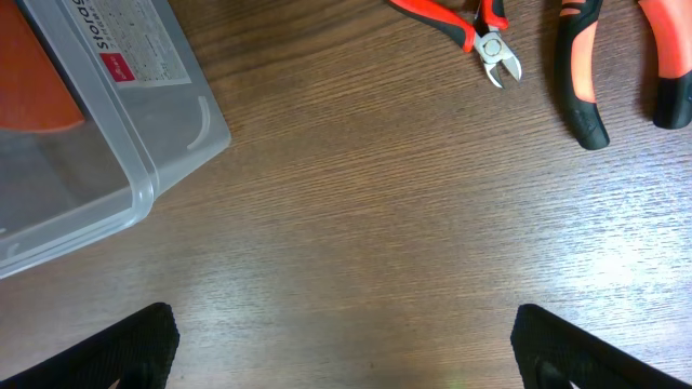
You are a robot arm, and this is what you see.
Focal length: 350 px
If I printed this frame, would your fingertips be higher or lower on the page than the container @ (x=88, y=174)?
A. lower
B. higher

A

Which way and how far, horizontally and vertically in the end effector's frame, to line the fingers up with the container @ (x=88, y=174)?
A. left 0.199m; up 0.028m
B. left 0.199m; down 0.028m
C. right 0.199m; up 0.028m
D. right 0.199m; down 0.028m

B

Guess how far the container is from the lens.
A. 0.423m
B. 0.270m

B

